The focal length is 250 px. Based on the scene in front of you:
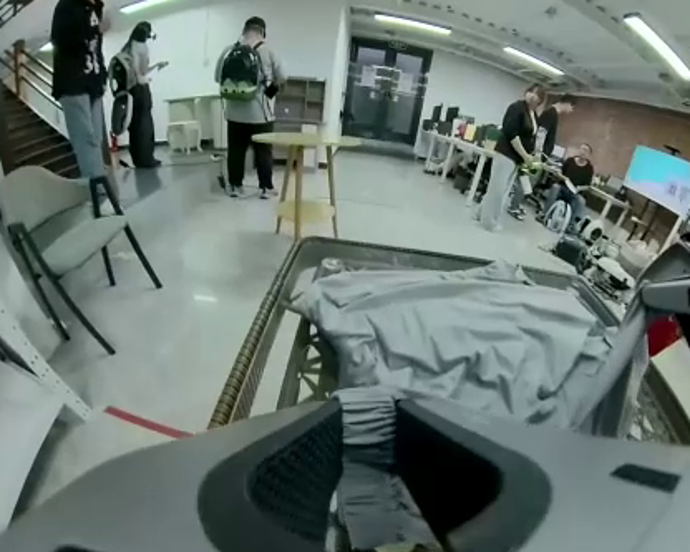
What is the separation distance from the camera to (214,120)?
9.784ft

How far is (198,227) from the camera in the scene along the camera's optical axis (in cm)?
179.7

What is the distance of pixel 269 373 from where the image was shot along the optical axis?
24.6cm

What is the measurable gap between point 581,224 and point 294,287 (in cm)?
415.3

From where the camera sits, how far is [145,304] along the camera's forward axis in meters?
1.118

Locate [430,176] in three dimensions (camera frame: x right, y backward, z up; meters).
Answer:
(1.504, -4.139, 1.788)

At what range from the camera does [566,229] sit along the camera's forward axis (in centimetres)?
276.0

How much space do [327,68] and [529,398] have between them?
404.7cm

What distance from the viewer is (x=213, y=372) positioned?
2.920ft

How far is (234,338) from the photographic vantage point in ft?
3.386

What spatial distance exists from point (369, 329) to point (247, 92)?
92.16 inches

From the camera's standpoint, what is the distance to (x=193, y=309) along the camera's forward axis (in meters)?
1.137

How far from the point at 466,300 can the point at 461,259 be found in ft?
0.430

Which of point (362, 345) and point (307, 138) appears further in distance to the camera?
point (307, 138)

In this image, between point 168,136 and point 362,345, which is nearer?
point 362,345

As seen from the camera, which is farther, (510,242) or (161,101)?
(161,101)

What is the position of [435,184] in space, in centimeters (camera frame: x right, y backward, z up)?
(140.8, -366.5, 144.9)

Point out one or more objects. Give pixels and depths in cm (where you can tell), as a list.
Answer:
- wooden stool (306,181)
- bunched hem (369,456)
- pants (465,337): 26.3 cm
